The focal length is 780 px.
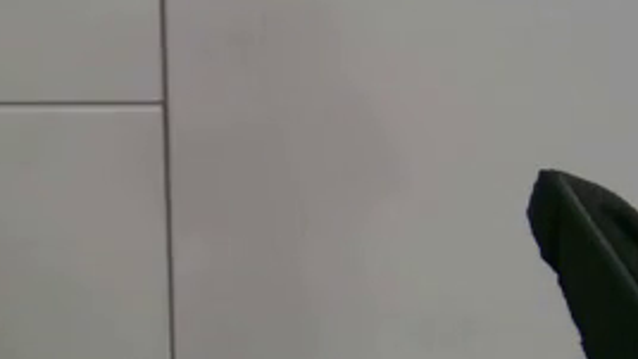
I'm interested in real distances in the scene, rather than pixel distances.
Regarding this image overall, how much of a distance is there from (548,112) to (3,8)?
0.796 feet

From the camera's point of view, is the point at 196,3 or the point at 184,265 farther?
the point at 184,265

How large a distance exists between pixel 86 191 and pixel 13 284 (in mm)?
80

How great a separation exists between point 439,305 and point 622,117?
0.14m

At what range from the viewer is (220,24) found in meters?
0.32

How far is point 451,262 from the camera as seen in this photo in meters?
0.43

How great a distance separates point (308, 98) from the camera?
35.1cm

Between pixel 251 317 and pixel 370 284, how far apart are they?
0.225 feet

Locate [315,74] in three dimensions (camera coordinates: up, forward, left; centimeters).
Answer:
(4.5, 34.4, 0.4)

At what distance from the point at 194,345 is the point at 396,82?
20.0 cm

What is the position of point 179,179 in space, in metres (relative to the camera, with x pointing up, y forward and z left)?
(0.000, 0.369, 0.068)

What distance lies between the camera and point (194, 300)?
1.387 feet

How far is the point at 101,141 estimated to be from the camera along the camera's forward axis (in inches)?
13.77

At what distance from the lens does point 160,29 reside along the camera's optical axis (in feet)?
1.05

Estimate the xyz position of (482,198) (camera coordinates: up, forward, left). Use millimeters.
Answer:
(-10, 401, -77)

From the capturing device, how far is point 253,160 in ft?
1.21

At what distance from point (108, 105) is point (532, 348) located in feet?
0.95

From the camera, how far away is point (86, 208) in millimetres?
373

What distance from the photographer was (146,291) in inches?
16.32
